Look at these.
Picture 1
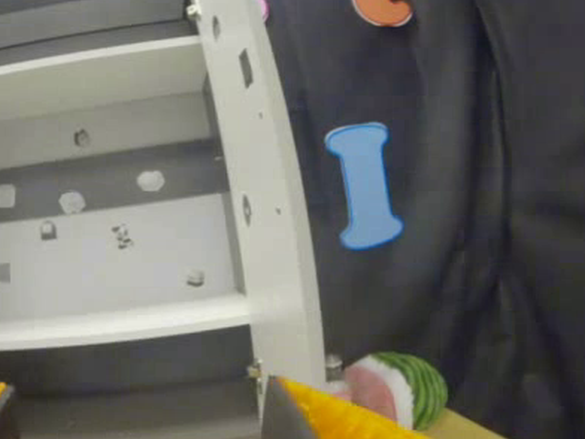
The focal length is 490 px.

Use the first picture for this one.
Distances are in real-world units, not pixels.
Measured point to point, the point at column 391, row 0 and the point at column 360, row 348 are 79.6 centimetres apart.
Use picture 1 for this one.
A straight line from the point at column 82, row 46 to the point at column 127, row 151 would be 21.3 centimetres long.
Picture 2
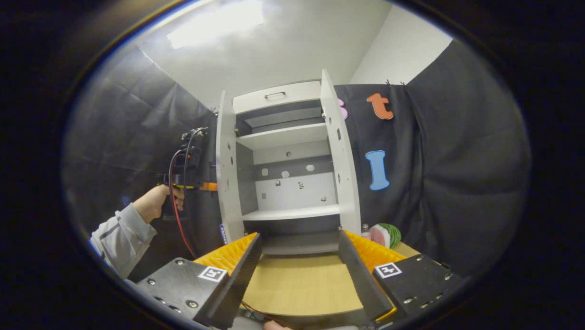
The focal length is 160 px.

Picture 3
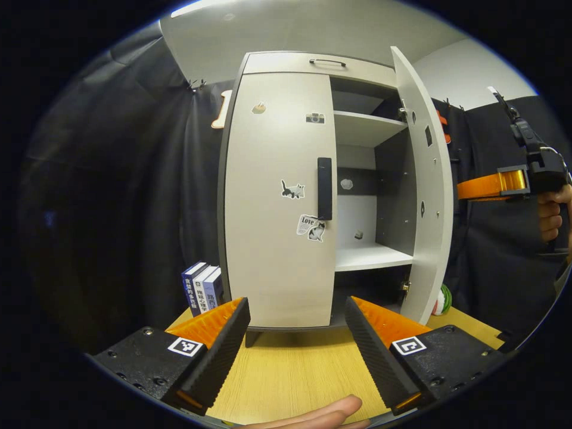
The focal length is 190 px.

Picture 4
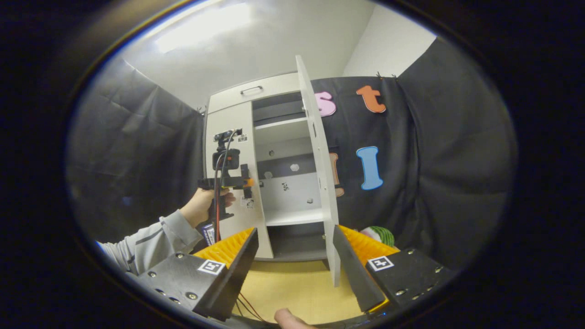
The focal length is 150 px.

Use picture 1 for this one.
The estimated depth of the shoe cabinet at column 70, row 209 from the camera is 72.0 centimetres.
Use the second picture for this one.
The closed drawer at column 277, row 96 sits 63.8 centimetres from the camera.
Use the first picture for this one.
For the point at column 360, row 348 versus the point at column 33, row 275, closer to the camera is the point at column 33, row 275.
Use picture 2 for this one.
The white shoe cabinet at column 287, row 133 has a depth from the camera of 64.8 centimetres.
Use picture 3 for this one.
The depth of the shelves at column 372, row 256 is 48.5 centimetres.
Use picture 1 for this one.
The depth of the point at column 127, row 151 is 73.7 centimetres.
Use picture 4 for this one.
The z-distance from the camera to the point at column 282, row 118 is 67.6 centimetres.
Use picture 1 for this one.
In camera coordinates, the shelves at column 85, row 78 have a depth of 57.6 centimetres.
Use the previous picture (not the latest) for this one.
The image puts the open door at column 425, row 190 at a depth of 37.0 centimetres.
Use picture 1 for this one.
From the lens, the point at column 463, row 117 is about 89.9 centimetres away.
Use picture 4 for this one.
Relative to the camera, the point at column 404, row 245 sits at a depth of 63.4 centimetres.
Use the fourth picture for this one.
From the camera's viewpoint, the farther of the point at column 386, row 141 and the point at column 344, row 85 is the point at column 344, row 85.
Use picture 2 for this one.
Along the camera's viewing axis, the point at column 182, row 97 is 59.8 centimetres out.
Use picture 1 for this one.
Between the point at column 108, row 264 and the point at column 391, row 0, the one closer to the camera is the point at column 108, row 264.
